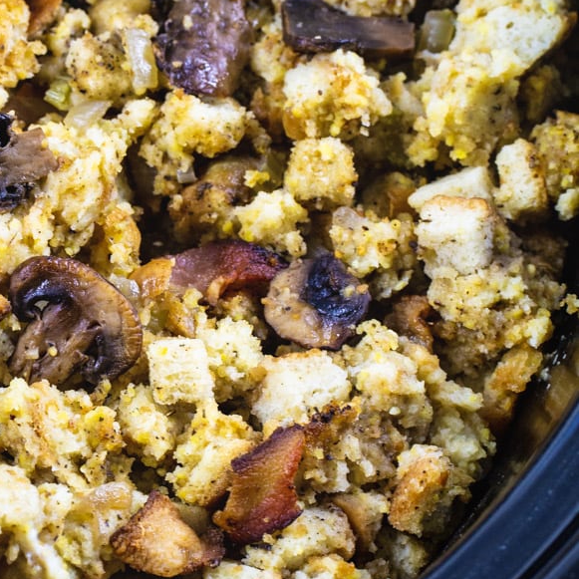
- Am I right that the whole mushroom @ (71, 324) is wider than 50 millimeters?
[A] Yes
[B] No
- [B]
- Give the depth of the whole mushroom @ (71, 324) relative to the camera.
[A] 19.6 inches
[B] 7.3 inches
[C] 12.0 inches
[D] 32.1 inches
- [A]
